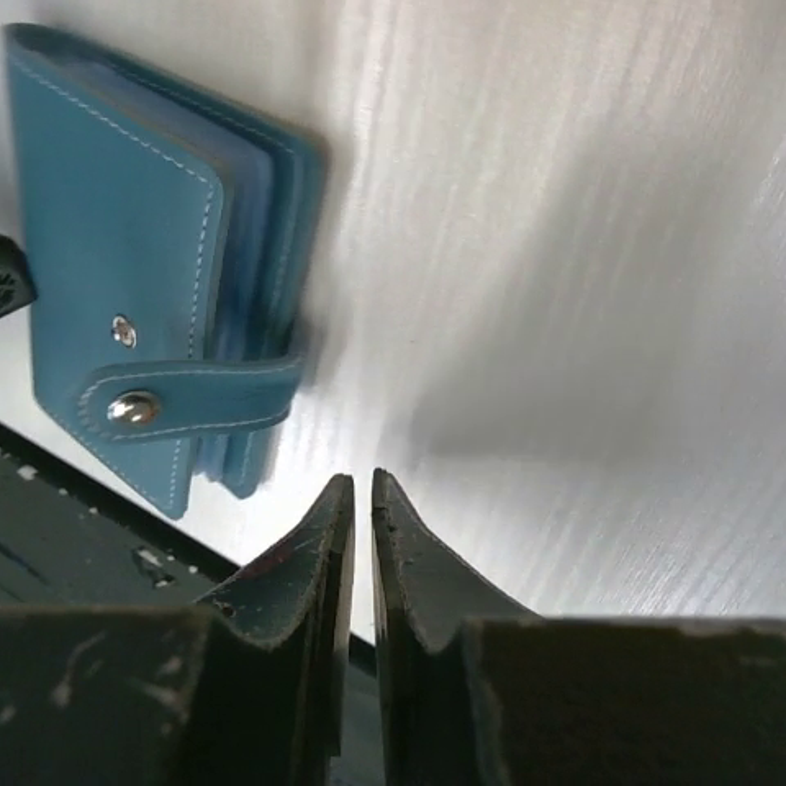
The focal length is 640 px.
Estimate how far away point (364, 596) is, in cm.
18.9
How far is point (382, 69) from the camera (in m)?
0.116
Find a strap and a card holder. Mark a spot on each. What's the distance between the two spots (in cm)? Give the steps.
Strap: pixel (195, 397), depth ≈ 13.6 cm
Card holder: pixel (171, 200), depth ≈ 12.6 cm
Difference across the image ≈ 3.9 cm
Depth difference = 13.6 - 12.6 = 1.0 cm
Total distance = √(difference across the image² + depth difference²) = √(3.9² + 1.0²) = 4.0 cm
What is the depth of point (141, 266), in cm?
14.1
